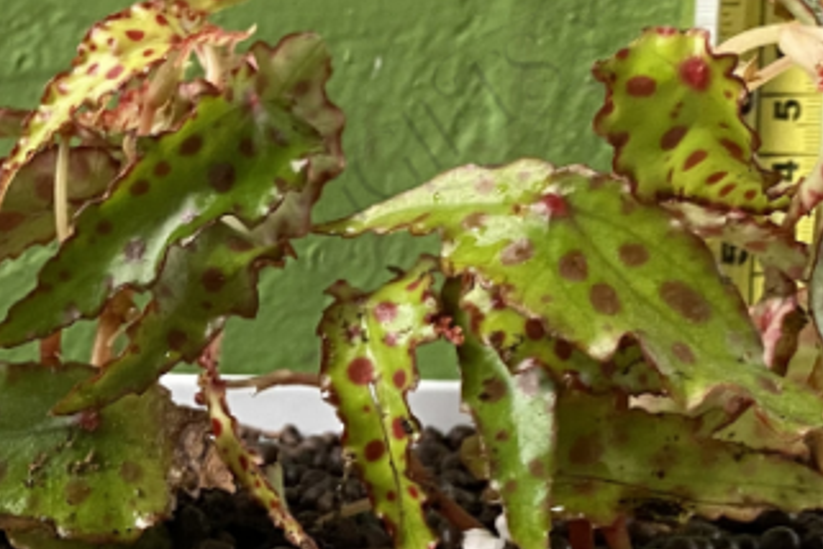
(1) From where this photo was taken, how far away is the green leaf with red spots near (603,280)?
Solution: 38.3cm.
